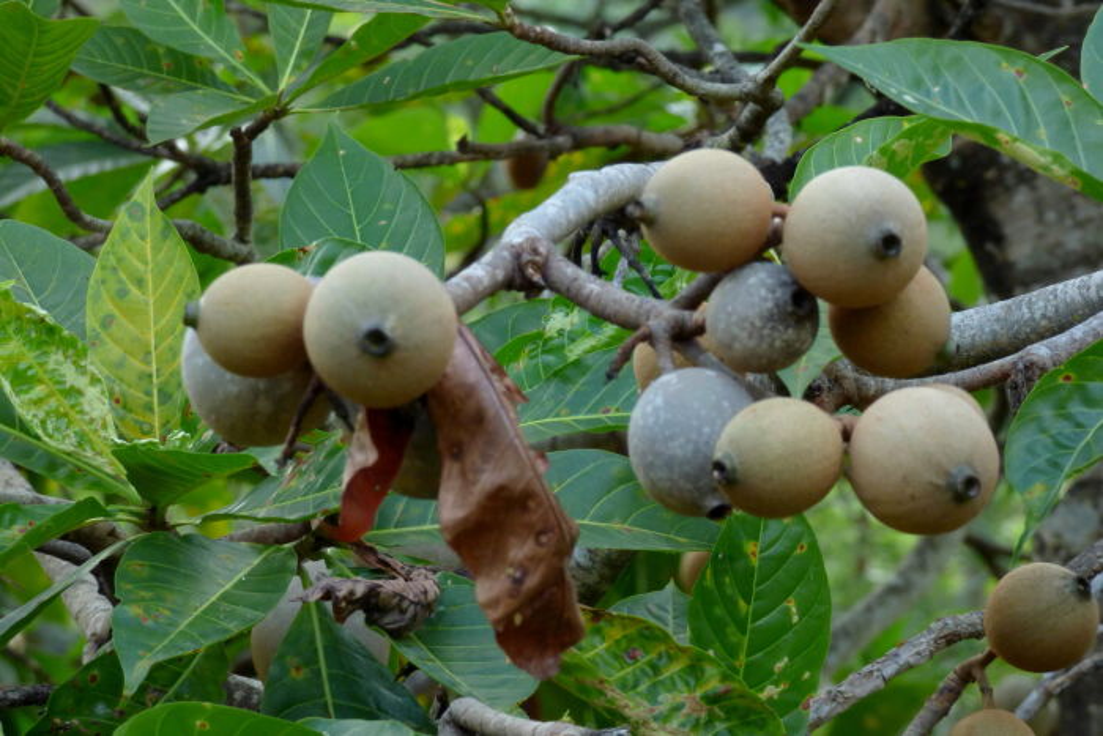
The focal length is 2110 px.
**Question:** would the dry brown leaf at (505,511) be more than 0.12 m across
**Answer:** No.

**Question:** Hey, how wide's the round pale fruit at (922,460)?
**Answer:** Roughly 0.065 m.

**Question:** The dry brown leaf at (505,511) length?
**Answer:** Roughly 0.152 m.

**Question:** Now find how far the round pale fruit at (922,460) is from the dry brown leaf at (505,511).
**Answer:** Roughly 0.180 m.

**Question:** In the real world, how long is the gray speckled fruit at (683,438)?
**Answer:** Roughly 0.061 m.

